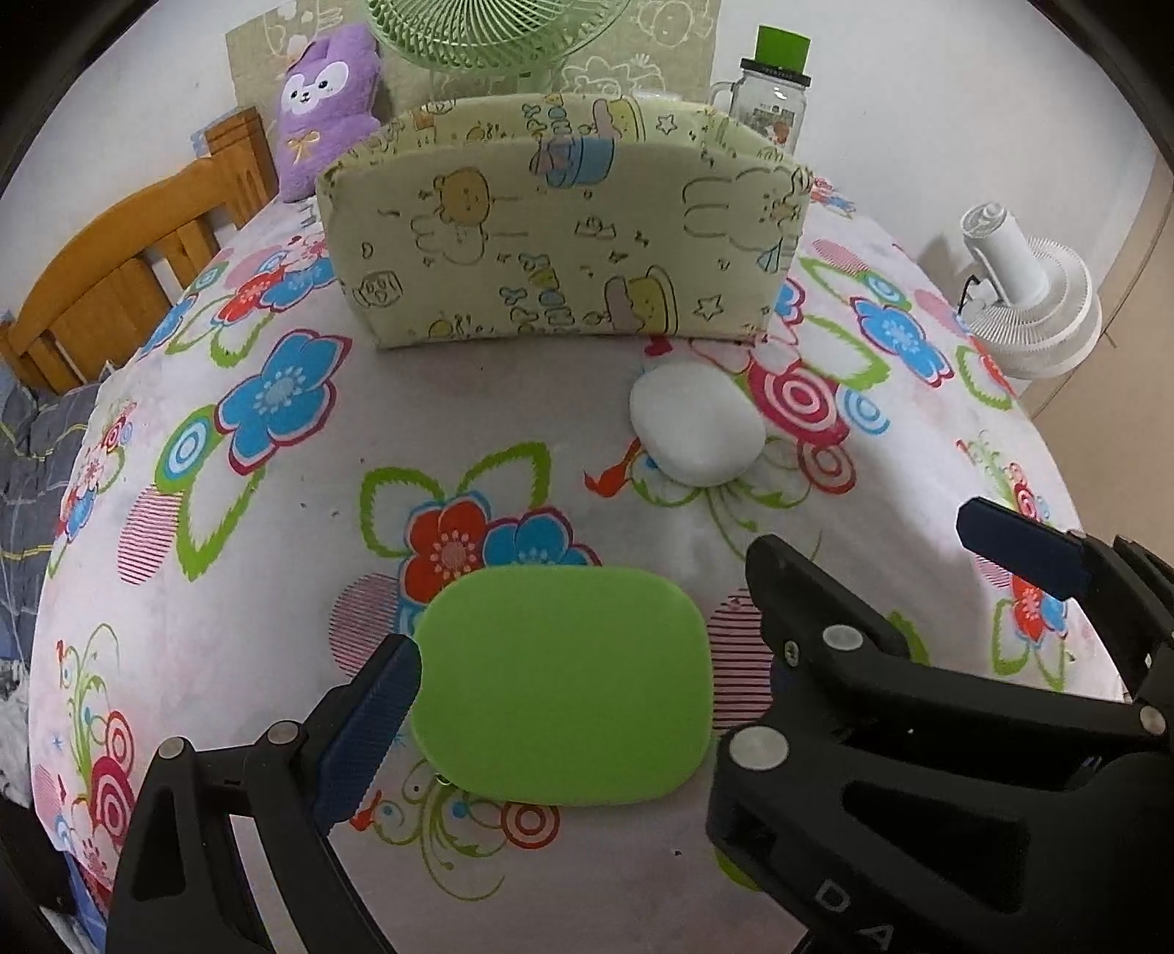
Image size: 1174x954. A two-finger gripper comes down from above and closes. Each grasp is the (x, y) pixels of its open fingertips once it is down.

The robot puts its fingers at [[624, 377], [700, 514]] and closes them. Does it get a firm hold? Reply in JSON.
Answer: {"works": false, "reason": "blocked"}

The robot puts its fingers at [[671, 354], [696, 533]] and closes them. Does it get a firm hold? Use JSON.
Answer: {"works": false, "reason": "blocked"}

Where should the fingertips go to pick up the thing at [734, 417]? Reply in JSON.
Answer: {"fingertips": [[599, 451], [759, 403]]}

